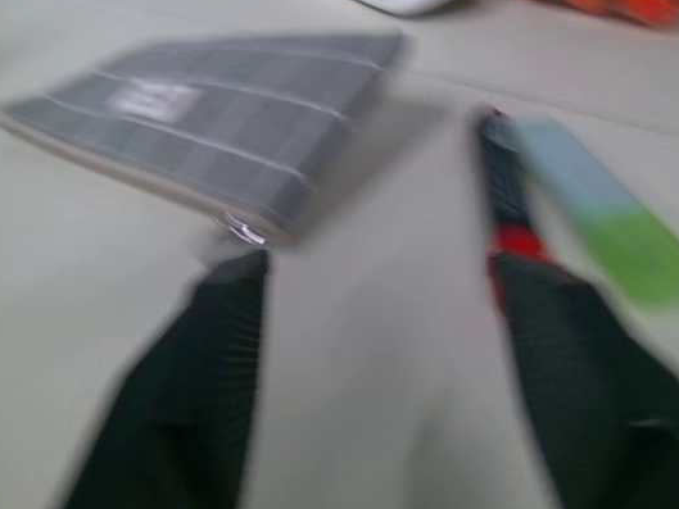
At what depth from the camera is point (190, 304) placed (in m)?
0.079

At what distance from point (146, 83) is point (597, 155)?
23.7 cm

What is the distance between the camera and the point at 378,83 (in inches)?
8.85

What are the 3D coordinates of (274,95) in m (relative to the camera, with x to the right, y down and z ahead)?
(-0.031, -0.075, 0.236)

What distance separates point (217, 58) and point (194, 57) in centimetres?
2.0

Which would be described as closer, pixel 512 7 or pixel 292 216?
pixel 292 216

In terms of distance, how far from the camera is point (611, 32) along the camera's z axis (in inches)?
13.49

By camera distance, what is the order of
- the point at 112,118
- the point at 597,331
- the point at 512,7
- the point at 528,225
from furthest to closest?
1. the point at 512,7
2. the point at 112,118
3. the point at 528,225
4. the point at 597,331

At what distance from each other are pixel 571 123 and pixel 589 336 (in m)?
0.218

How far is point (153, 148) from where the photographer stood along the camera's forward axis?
0.237m

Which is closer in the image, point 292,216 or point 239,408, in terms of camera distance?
point 239,408

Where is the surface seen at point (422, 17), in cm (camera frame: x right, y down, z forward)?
(6.5, -18.4, 38.7)

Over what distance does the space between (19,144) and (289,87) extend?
16.2cm

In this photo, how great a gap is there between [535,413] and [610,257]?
0.400 ft

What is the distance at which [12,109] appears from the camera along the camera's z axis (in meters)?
0.297

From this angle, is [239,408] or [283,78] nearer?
[239,408]

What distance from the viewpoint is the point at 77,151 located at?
0.256 metres

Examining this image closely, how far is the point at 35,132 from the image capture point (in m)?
0.273

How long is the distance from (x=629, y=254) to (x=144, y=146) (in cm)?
21.1

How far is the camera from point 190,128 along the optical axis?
237 millimetres

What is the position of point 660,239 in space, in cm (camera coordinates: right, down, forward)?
(11.5, -0.6, 18.2)

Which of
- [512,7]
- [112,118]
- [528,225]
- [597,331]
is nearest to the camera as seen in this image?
[597,331]

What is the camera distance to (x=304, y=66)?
9.66 inches
